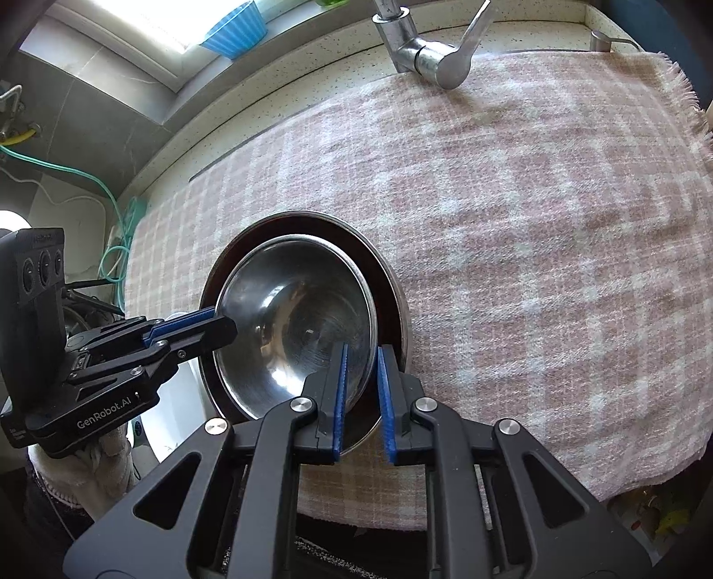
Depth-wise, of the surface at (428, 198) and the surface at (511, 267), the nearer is the surface at (511, 267).
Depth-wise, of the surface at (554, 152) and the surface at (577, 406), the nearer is the surface at (577, 406).
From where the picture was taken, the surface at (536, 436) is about 137 mm away.
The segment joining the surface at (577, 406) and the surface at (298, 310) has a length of 205 mm.
